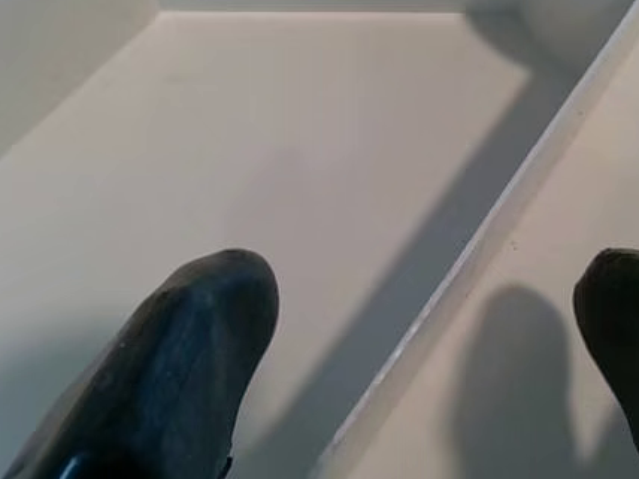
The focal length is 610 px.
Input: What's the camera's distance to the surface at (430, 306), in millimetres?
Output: Estimated at 108mm.
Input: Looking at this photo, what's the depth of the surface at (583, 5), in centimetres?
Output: Approximately 14.1cm.
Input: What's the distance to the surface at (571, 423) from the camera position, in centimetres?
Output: Estimated at 9.9cm.
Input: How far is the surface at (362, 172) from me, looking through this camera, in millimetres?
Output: Around 142mm.
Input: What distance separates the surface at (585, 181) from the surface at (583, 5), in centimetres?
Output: ~4.9cm
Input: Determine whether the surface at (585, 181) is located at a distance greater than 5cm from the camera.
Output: Yes.
